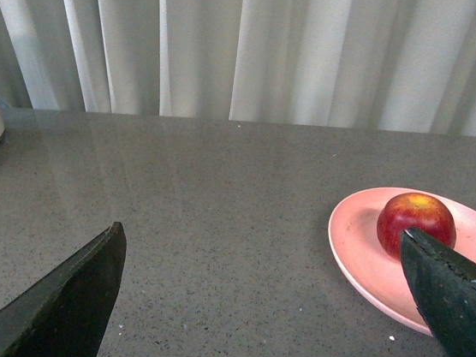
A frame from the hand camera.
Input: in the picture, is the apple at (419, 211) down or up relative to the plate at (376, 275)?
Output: up
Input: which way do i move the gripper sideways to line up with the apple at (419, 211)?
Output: right
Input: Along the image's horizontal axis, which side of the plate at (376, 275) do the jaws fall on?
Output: left
